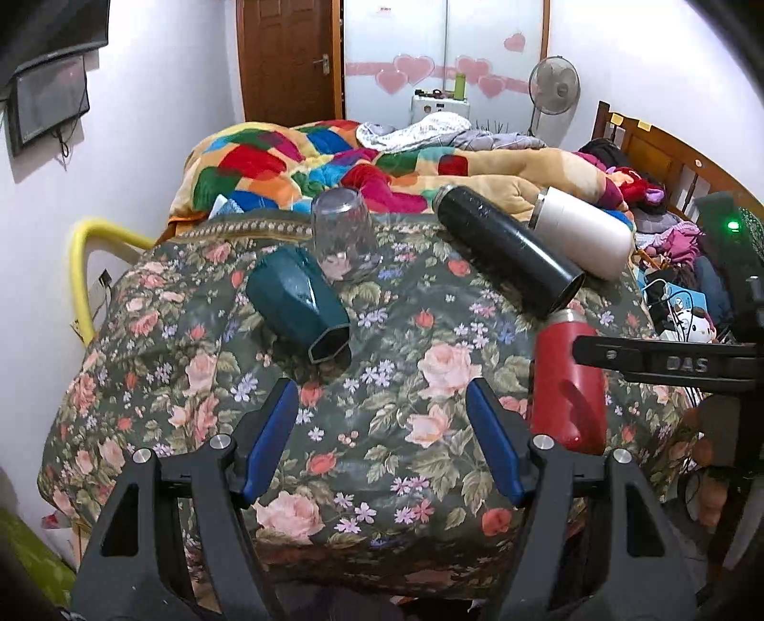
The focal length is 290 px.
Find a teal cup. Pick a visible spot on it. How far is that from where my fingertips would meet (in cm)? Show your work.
Where the fingertips would meet: pixel (382, 384), depth ≈ 13.1 cm
Teal cup: pixel (299, 304), depth ≈ 21.1 cm
Forward = object depth - fingertip depth = 21.1 - 13.1 = 8.0 cm
Right of the fingertips ≈ -6.1 cm
Down from the fingertips ≈ -3.8 cm
Straight-line distance = √(forward² + right² + down²) = √(8.0² + (-6.1)² + (-3.8)²) = 10.8 cm
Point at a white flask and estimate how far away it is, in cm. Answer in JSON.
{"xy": [583, 232], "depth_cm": 27.4}
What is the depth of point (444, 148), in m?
0.719
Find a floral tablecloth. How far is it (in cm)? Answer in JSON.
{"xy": [411, 382], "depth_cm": 22.5}
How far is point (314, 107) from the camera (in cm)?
206.4
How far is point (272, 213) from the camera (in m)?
0.495
